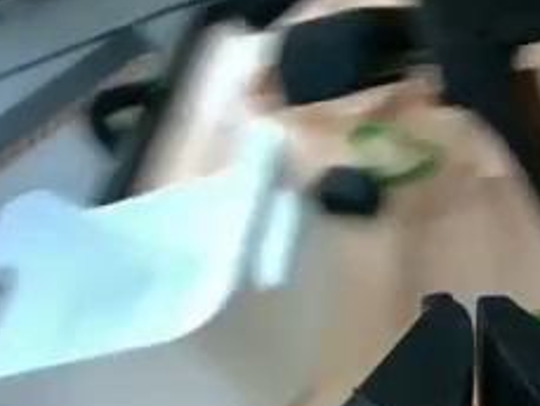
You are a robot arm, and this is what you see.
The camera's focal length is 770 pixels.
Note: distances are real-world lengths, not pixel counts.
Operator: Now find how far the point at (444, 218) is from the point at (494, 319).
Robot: 12.3 inches.
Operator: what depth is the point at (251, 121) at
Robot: 22.8 inches.
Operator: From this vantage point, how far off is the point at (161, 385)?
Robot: 13.7 inches.
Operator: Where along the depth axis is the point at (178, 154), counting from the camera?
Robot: 23.6 inches.
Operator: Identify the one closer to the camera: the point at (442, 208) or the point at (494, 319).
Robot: The point at (494, 319).
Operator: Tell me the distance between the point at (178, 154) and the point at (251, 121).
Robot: 2.5 inches.
